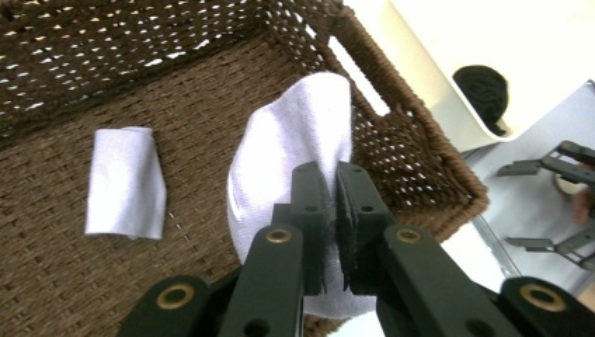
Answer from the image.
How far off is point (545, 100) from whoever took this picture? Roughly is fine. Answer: 33 centimetres
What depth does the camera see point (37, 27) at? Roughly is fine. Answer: 20 centimetres
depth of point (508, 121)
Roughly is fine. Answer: 32 centimetres
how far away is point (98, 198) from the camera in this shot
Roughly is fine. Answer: 22 centimetres
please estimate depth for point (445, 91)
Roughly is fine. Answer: 29 centimetres
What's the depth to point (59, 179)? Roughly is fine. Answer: 26 centimetres
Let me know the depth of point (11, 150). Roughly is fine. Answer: 25 centimetres
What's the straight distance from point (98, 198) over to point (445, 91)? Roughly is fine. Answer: 31 centimetres
